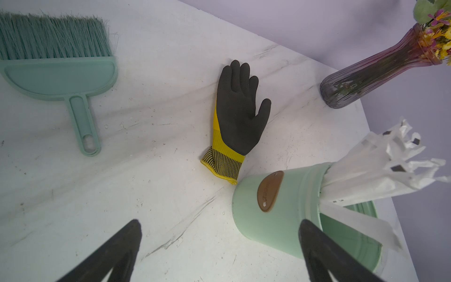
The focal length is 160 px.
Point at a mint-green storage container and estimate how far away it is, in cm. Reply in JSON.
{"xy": [271, 227], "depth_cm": 19.2}
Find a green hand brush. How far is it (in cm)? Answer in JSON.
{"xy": [58, 61], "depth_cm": 20.9}
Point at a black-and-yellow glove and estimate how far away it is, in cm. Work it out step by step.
Location: (238, 127)
Edge pixels: (225, 179), (249, 73)
Apparent size = sqrt((249 - 225)**2 + (179 - 73)**2) = 109 px
True size ~ 22.1 cm
Distance from the camera = focal length * true size / apparent size = 160 * 22.1 / 109 = 32.4 cm
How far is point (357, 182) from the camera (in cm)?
11.8
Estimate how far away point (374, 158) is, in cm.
11.0
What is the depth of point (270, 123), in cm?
36.8
